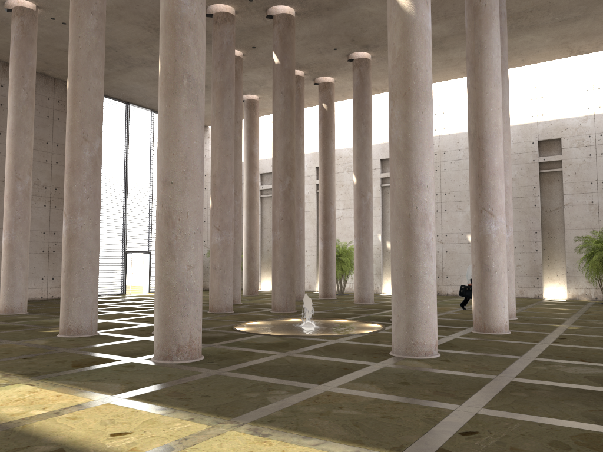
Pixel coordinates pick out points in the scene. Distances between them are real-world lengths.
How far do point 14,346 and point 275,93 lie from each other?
11408 mm

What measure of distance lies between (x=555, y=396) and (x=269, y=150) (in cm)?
2791

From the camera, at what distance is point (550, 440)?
15.6ft

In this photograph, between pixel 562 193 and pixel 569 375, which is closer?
pixel 569 375

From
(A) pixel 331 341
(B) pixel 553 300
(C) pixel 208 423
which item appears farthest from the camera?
(B) pixel 553 300

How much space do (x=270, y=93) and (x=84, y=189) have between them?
16.9 m

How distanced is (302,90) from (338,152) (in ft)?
21.9

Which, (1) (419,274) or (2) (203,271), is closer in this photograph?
(1) (419,274)

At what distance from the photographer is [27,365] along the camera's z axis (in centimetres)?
832

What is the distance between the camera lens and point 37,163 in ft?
78.9

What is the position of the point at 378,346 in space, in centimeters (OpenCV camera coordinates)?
(152, 236, 1023)

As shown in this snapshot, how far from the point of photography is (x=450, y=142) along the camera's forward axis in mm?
26684

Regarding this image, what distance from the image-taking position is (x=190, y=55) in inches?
353

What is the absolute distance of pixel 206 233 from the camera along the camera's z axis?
3329 centimetres

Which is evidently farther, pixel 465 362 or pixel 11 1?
pixel 11 1

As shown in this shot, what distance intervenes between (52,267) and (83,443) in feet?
72.1

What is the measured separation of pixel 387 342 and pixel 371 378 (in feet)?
11.3

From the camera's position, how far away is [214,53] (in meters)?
18.0

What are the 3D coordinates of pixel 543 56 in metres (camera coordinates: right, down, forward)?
(10.37, -7.29, 22.40)

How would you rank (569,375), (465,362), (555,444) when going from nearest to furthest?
(555,444) → (569,375) → (465,362)

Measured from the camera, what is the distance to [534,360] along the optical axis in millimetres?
8717

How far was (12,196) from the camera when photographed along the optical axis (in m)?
17.1

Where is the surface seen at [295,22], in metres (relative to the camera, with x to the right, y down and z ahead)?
(-0.21, -7.51, 19.21)
